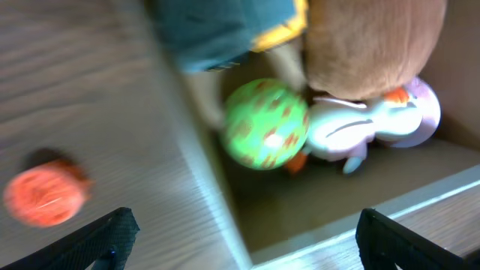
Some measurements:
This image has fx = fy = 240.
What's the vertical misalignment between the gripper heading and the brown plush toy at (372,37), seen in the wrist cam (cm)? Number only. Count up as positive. +6
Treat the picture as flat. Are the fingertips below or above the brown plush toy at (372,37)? below
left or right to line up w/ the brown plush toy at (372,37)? right
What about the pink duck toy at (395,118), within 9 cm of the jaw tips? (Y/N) N
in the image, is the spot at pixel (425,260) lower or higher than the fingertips lower
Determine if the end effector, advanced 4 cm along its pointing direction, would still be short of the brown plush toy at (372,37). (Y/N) Y
